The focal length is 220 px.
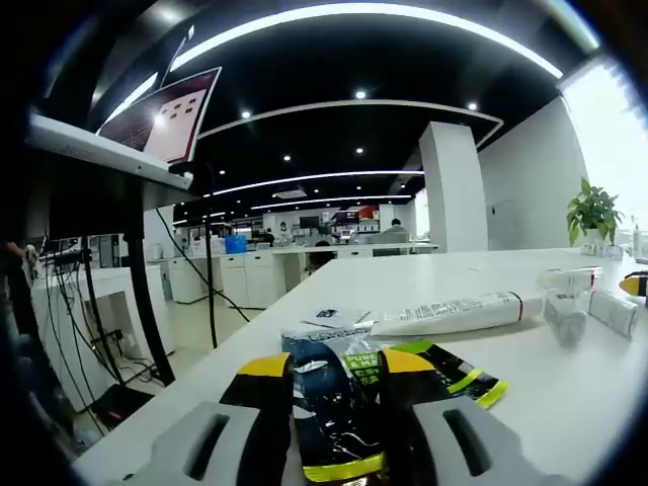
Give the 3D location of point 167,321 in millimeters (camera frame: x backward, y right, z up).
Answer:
(-1299, -1355, -533)

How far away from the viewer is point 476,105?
5.895 feet

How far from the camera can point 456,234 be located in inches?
95.59

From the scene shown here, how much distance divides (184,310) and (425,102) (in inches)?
165.24

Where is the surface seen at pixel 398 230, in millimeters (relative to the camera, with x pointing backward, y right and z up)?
(-3782, 1188, 473)

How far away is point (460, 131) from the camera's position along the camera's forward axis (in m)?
2.282

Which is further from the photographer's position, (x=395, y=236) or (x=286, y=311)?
(x=395, y=236)

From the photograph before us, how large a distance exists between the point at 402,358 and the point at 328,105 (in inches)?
113.61

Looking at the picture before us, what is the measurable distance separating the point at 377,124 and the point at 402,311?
3.579 meters

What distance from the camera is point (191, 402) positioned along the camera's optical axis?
0.088 m

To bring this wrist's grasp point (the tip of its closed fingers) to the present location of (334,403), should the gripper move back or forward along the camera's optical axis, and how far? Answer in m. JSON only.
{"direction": "back", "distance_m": 0.025}

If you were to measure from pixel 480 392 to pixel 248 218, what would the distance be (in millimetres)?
5033

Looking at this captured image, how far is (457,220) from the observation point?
7.911 feet

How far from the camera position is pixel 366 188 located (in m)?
4.561

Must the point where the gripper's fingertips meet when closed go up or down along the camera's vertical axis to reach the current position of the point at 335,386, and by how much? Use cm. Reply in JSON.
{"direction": "down", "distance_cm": 3.0}

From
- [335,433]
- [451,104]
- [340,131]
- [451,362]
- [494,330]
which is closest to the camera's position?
[335,433]

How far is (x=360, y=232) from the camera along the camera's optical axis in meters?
4.396

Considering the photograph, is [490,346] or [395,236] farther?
[395,236]

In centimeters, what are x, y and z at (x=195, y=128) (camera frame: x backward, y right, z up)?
(-21.4, -19.3, 18.0)

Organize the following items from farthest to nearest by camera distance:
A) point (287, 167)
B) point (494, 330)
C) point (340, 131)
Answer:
point (287, 167) > point (340, 131) > point (494, 330)

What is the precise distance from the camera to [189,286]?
8.631 feet

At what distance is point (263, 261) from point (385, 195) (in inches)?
125.38

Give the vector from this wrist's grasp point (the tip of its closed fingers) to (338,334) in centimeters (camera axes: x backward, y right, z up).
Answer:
(-7.2, 0.7, -2.5)

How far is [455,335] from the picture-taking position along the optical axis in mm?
166

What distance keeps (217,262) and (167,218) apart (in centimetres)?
160.5

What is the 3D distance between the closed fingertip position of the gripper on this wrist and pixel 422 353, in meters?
0.079

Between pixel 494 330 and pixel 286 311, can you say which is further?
pixel 286 311
